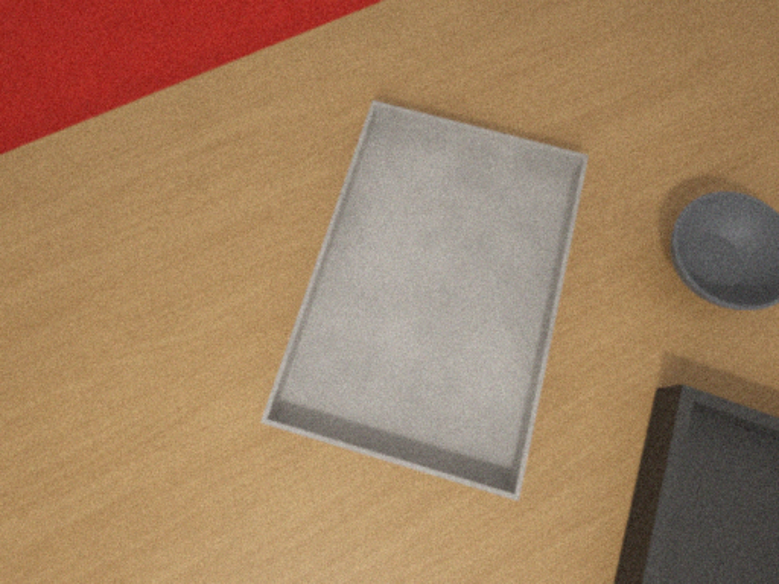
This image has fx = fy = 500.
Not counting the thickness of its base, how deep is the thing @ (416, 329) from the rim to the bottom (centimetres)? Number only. 2.1
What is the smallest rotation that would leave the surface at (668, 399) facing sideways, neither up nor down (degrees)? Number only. 0
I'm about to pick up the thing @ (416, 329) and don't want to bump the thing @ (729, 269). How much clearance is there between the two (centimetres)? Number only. 7.0
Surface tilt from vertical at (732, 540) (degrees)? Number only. 90
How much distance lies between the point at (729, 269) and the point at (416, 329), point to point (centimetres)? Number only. 25.1
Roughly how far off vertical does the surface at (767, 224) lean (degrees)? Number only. 22
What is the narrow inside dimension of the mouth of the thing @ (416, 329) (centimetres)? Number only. 17.2
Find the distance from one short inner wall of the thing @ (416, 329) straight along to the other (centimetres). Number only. 25.9
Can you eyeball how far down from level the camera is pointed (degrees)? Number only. 74
